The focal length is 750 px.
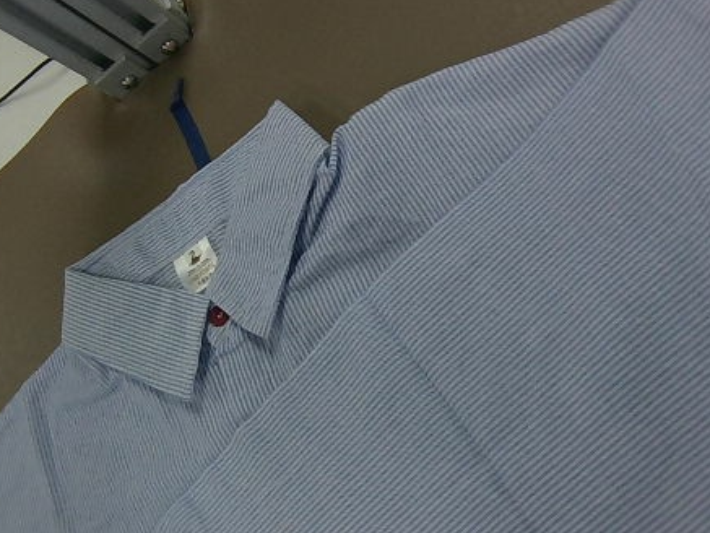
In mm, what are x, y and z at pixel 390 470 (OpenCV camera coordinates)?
(15, 88, 324)

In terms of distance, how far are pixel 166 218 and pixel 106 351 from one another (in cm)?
8.1

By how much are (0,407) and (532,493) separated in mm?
325

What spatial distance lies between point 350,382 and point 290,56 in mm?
178

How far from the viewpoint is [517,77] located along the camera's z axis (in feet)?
1.12

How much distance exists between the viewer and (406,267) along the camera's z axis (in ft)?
1.12

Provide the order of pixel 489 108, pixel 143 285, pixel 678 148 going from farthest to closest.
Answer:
pixel 143 285
pixel 489 108
pixel 678 148

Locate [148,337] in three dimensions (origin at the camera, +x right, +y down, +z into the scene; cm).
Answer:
(-11.0, 3.8, 39.6)

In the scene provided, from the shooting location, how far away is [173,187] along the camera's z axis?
0.42m

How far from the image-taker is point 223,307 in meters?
0.37

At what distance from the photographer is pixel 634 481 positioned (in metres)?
0.28

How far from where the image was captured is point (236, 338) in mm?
373

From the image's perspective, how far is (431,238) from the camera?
0.34 m

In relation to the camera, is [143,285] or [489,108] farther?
[143,285]

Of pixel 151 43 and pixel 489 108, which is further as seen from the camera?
pixel 151 43

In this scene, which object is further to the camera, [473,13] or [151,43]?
[151,43]

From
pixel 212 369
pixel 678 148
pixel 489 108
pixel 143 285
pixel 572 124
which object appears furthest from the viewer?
pixel 143 285

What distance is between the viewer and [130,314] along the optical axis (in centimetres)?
40.5

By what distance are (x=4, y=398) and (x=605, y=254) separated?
0.36 metres

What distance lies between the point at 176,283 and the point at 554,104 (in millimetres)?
212

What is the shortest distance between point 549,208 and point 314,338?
0.399 ft

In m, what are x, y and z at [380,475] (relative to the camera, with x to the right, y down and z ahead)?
(0.011, 0.091, 0.326)

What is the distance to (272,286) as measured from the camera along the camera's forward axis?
0.36m
